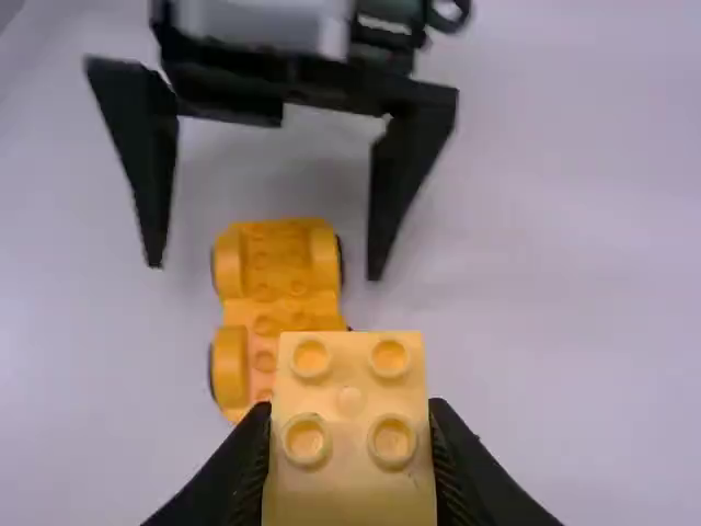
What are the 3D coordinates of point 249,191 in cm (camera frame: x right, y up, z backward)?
(-5.9, 4.4, -24.6)

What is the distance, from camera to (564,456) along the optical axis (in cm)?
19.0

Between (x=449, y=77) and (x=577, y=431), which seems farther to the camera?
(x=449, y=77)

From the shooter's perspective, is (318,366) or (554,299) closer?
(318,366)

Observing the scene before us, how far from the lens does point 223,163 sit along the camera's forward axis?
0.254 metres

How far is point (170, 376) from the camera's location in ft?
0.645

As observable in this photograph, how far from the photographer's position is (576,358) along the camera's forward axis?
21.1 centimetres

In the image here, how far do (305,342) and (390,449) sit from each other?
0.092 feet

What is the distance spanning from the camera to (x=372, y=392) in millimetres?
88

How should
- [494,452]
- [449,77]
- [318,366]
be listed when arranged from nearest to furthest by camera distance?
1. [318,366]
2. [494,452]
3. [449,77]

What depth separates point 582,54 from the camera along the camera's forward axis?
320 mm

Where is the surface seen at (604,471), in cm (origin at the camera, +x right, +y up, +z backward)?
(11.1, -9.0, -18.8)

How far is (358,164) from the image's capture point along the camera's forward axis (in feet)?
0.850

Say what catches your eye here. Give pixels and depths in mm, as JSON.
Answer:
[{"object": "pale yellow building block", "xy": [349, 477], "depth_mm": 79}]

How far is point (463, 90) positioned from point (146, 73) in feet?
0.706

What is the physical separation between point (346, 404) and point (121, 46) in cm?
31.9

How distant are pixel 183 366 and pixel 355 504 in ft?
0.475

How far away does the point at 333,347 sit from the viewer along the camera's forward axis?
93 millimetres
